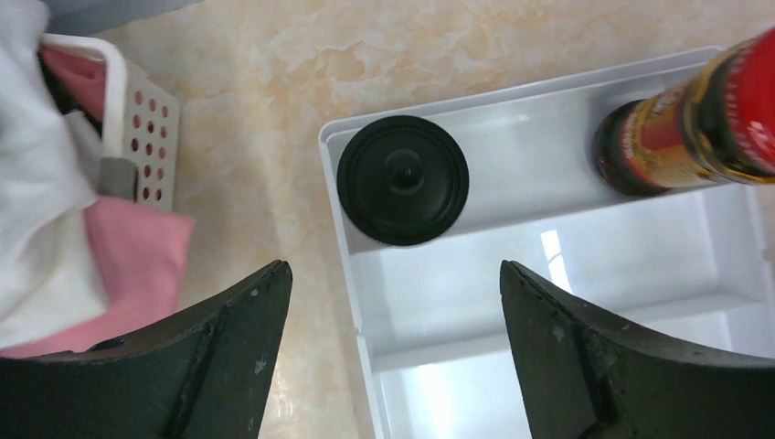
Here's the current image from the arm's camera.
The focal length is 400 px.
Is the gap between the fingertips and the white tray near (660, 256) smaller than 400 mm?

yep

